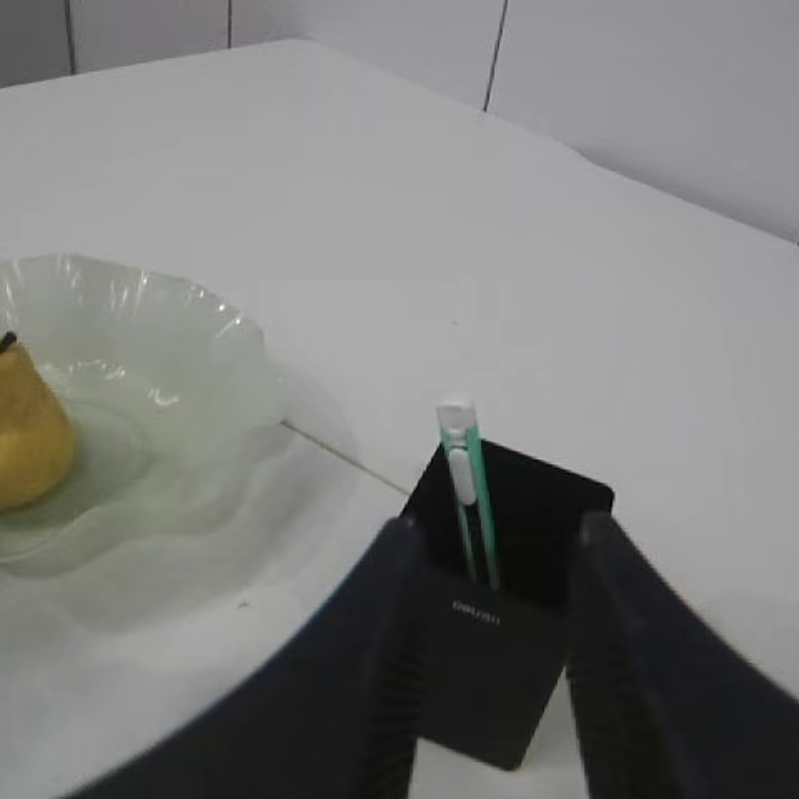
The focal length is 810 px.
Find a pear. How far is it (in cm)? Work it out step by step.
Pixel: (7, 423)
Endpoints: (22, 343), (22, 508)
Apparent size = 508 - 343 = 165 px
Physical size ≈ 7.8 cm
Distance = focal length * physical size / apparent size = 810 * 7.8 / 165 = 38.3 cm
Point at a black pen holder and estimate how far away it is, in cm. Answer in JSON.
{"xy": [483, 665], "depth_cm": 30.2}
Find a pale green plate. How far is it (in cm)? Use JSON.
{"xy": [185, 360], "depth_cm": 46.4}
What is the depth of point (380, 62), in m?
1.059
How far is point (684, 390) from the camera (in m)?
0.590
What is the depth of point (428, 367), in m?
0.554
